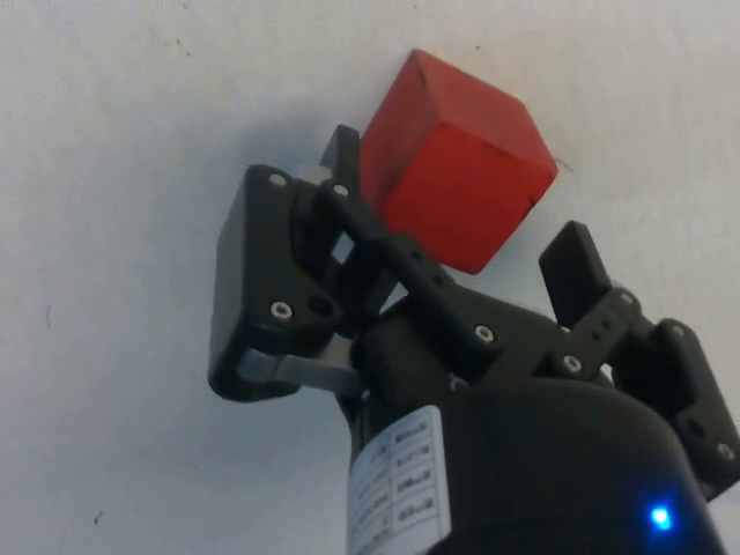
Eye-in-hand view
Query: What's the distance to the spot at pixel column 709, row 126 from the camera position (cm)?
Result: 28.2
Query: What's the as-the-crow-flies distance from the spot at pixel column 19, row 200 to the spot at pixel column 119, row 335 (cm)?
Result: 8.0
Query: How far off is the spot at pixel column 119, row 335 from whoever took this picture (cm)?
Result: 32.5
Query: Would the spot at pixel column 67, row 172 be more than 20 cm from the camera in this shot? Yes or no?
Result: yes
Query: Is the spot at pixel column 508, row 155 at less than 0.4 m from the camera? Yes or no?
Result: yes
